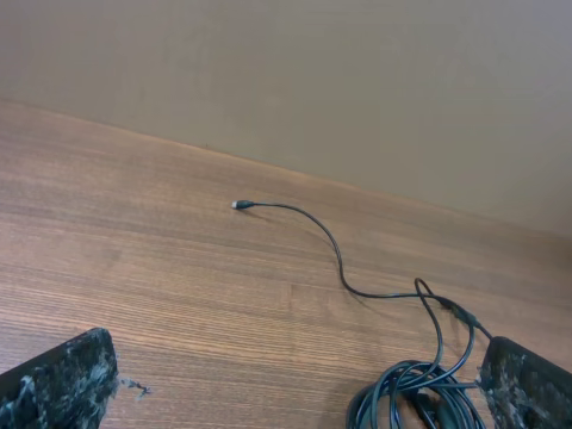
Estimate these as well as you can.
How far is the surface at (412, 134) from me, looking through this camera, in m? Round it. It's roughly 0.61 m from the lens.
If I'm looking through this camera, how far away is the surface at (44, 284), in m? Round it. That's 0.31 m.
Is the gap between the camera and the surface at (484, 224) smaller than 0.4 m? Nope
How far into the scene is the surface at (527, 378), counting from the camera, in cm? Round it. That's 8 cm.
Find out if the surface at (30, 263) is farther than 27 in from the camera Nope
